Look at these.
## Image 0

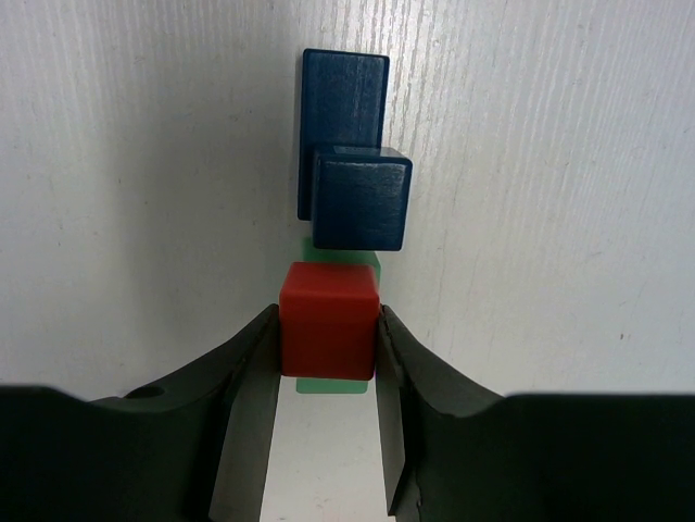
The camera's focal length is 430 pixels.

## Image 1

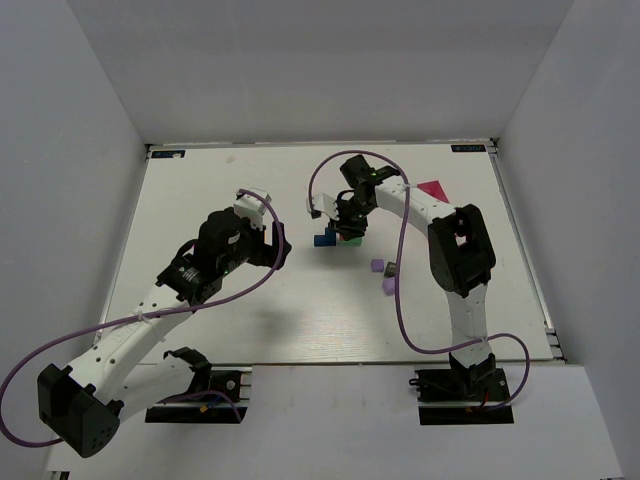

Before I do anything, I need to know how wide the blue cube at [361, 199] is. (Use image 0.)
3.0 centimetres.
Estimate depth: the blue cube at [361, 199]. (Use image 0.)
13.1 centimetres.
